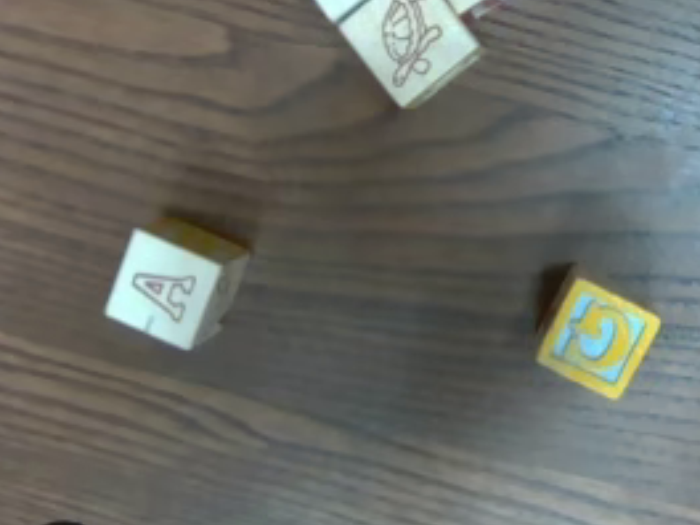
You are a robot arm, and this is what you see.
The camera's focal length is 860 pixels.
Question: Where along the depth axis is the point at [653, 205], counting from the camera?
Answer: 27.4 cm from the camera.

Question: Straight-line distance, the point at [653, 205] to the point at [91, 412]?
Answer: roughly 21.1 cm

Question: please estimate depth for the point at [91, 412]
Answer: Somewhere near 33.1 cm.

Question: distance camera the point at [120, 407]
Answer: About 32.8 cm.

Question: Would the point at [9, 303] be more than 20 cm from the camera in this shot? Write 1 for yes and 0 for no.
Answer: 1

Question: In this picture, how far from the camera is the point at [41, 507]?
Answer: That's 34.2 cm.

